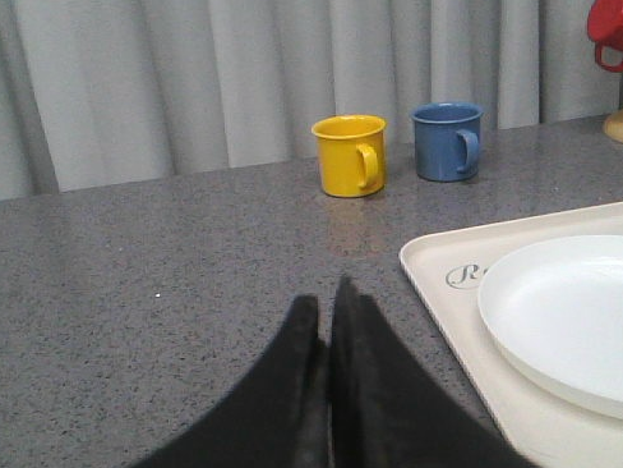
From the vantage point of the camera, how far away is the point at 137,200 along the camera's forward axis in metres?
0.705

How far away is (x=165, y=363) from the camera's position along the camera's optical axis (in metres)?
0.420

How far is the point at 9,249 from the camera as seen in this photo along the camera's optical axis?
617 mm

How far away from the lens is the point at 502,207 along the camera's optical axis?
0.583 meters

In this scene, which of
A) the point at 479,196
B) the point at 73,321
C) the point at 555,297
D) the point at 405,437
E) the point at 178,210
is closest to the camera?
the point at 405,437

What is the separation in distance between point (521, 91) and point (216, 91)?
15.03 inches

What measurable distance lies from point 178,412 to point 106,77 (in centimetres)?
45.5

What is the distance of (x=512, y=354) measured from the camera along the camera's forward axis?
36.1 centimetres

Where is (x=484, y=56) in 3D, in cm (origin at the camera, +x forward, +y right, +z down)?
(77.0, 21.7, -22.2)

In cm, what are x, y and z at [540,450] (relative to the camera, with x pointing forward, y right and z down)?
(31.7, 11.4, 10.7)

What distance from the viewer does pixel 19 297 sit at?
52.8 cm

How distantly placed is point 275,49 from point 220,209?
0.207 meters

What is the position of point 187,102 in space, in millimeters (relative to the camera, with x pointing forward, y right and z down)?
(747, -148, -156)

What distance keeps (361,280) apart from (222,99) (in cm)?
34.5

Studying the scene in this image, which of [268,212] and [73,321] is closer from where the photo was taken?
[73,321]

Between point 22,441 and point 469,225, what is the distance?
0.376m

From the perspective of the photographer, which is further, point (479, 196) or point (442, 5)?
point (442, 5)

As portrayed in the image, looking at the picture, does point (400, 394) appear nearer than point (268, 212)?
Yes

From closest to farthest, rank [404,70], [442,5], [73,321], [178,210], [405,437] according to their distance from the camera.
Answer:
[405,437], [73,321], [178,210], [442,5], [404,70]

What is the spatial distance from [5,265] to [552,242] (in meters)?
0.474

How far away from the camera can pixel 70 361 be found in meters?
0.436

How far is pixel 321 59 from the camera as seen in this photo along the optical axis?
2.438 feet

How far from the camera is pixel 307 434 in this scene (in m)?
0.077
